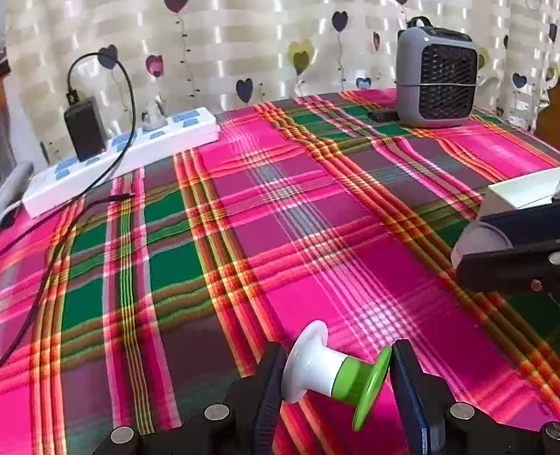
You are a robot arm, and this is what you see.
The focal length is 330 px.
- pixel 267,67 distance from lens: 577mm
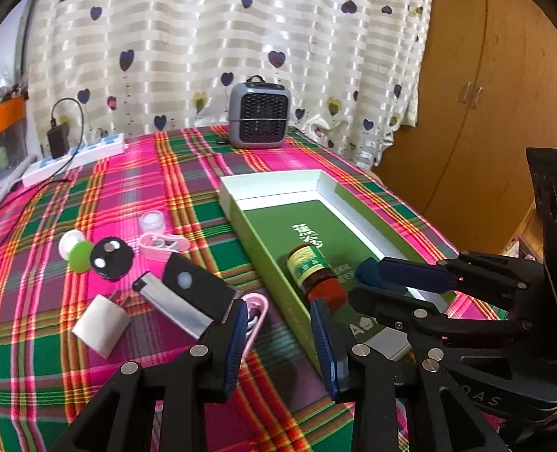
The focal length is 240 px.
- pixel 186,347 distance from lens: 143mm
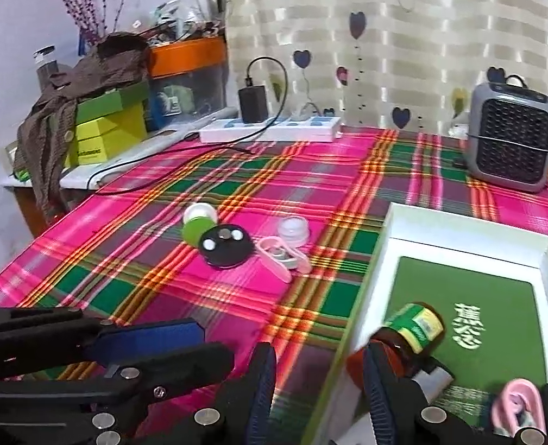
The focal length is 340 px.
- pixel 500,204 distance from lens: 319mm
